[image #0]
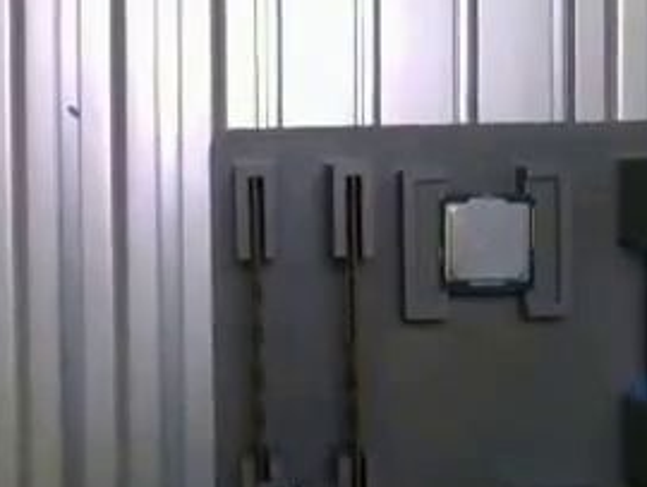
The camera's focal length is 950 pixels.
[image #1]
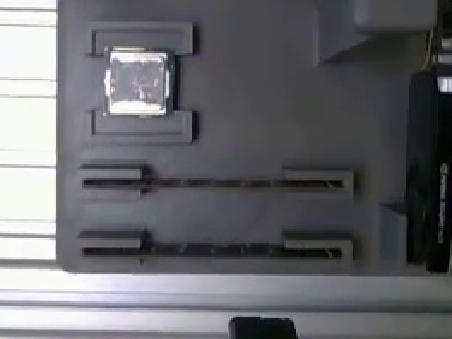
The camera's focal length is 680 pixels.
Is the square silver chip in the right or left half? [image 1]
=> left
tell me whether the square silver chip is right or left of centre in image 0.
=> right
